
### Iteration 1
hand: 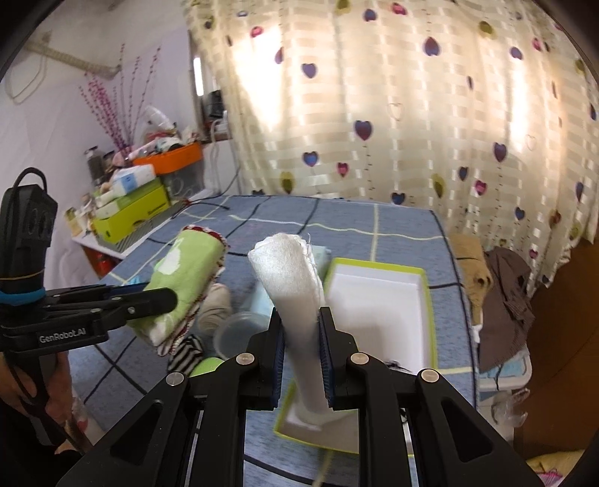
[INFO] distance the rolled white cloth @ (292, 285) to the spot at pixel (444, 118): 66 cm
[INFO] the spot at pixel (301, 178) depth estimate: 67 cm
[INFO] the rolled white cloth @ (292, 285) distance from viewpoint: 10 cm

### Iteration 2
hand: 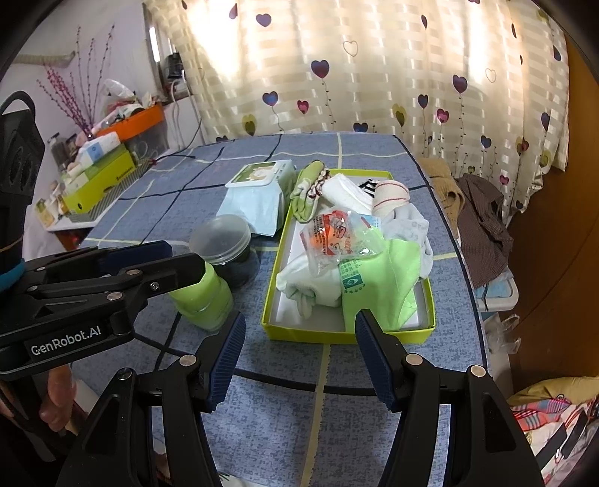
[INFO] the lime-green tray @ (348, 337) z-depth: 19 cm
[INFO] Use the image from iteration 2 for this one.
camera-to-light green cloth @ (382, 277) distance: 20 cm
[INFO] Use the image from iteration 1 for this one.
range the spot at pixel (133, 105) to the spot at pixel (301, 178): 89 cm
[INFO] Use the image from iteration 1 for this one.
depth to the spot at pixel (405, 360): 25 cm
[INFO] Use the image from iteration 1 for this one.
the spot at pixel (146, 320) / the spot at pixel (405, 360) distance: 29 cm
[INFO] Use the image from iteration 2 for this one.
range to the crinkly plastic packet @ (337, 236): 21 cm
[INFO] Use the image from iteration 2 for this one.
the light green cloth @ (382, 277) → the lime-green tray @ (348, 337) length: 6 cm
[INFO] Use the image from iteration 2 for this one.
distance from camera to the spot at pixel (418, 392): 6 cm
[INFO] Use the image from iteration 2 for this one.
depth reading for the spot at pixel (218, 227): 25 cm
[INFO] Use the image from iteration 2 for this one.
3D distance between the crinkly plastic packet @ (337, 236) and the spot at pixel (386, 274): 6 cm
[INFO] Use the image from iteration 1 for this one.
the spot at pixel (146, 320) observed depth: 14 cm
